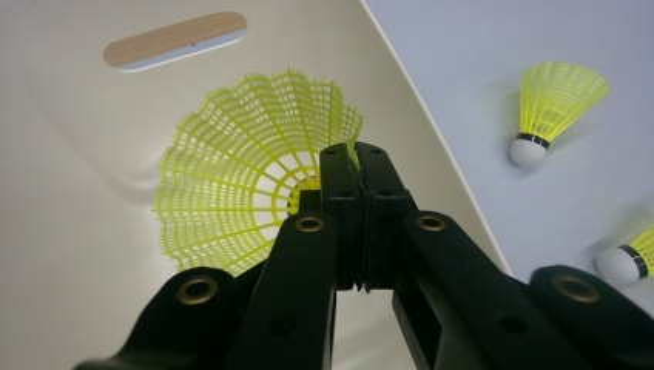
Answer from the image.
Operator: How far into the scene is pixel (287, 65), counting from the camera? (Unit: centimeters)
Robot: approx. 24.4 centimeters
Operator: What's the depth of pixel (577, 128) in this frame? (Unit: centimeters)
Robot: approx. 31.2 centimeters
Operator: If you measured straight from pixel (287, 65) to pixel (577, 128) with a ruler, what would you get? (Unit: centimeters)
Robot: approx. 27.5 centimeters
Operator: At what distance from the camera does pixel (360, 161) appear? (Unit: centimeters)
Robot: approx. 11.6 centimeters
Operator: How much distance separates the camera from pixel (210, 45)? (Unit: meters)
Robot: approx. 0.210 meters
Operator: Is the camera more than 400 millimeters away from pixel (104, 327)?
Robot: no
